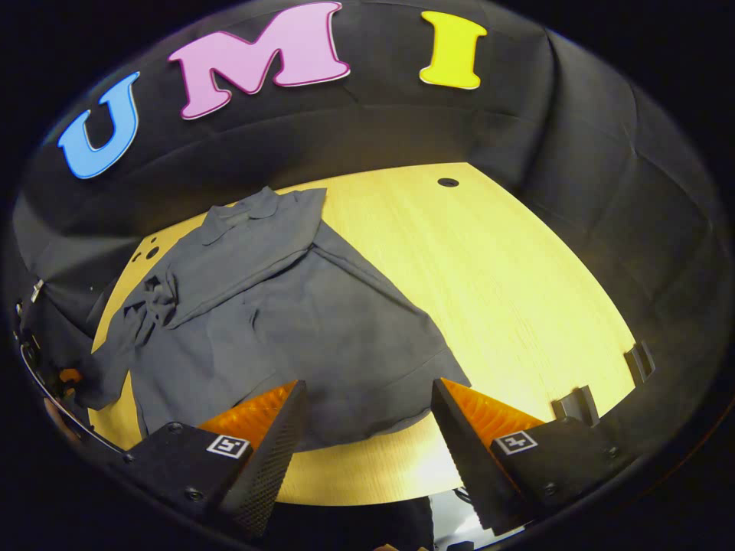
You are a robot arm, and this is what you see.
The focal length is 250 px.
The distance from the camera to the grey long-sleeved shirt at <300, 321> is 31.9 centimetres.
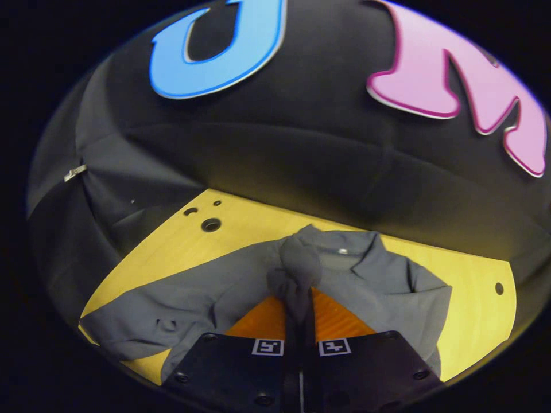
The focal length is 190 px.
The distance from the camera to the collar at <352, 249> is 33.8 centimetres.
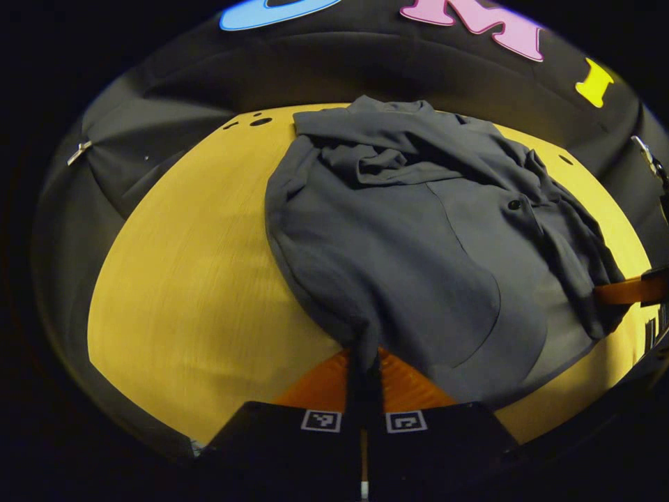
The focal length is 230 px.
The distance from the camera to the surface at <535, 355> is 9.8 centimetres.
